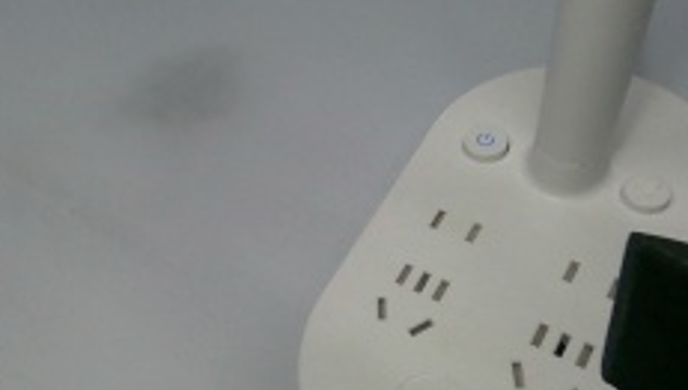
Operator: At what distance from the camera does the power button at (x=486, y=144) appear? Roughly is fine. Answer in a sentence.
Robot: It's roughly 9 inches from the lens.
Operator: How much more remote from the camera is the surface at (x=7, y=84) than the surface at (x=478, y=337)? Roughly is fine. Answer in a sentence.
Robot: The surface at (x=7, y=84) sits 6 inches further back.
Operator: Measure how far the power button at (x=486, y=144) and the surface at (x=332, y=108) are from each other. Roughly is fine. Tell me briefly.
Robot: About 3 inches apart.
